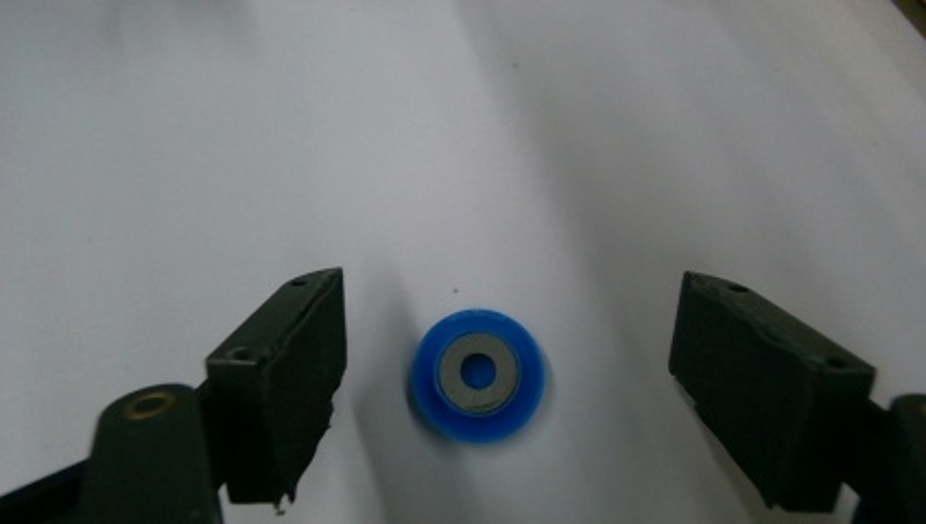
[request] Estimate the blue washer's real width, not how big it looks in the image. (Unit: mm) Use a full sentence.
[reply] The breadth of the blue washer is about 29 mm.
[request] Can you tell how far the blue washer is from the camera in mm? Use a full sentence.
[reply] The depth at the blue washer is 101 mm.
[request] What's the distance from my viewpoint to the small blue disc in mm? Use a full sentence.
[reply] Looking through the camera, the small blue disc is about 106 mm away.
[request] how wide the small blue disc is in mm? Use a full sentence.
[reply] The span of the small blue disc from edge to edge is 29 mm.
